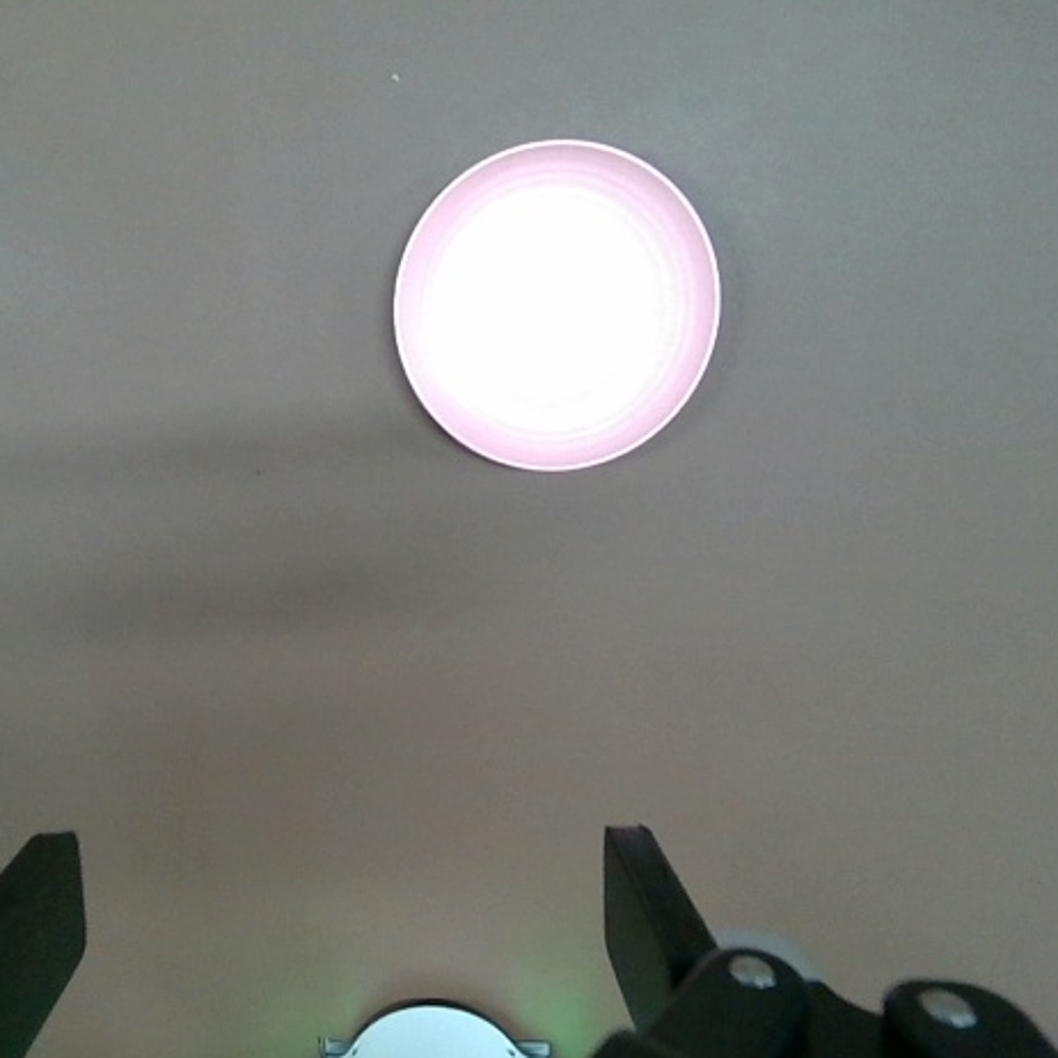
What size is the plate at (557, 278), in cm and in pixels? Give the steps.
Physical size ≈ 19.9 cm
Opposite edges: (557, 140), (557, 470)
Apparent size = 470 - 140 = 330 px
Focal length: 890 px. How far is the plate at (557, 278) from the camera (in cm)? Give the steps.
Depth = focal length × physical size / apparent size = 890 × 19.9 / 330 = 53.7 cm
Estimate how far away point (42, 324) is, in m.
0.588
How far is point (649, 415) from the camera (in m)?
0.558
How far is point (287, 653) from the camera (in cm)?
63.2
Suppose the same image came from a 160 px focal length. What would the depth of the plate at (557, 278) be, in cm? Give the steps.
Depth = focal length × physical size / apparent size = 160 × 19.9 / 330 = 9.6 cm
